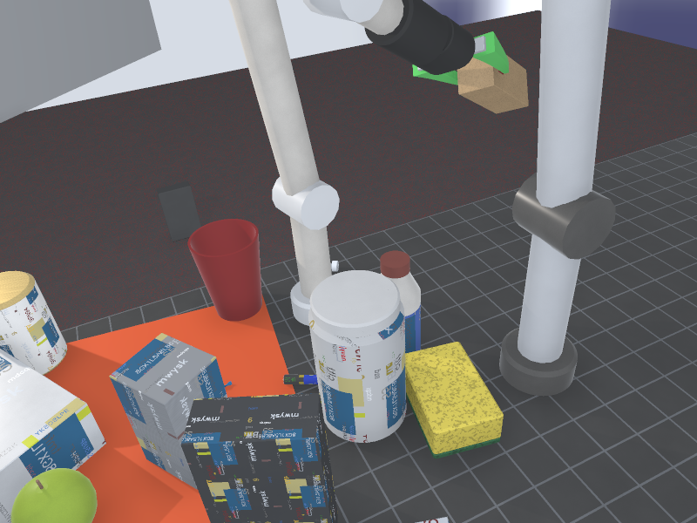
From the viewpoint of this photo, the box seen at 165,397 is 0.46 m away.
From the lens, the surface at 438,371 is about 0.57 m away.
Of the battery seen at 300,379 and the surface at 441,415, the shallower in depth is the surface at 441,415.
The distance from the camera to the sponge seen at 450,400 is 0.54 m.
The depth at the surface at 583,501 is 0.49 m.
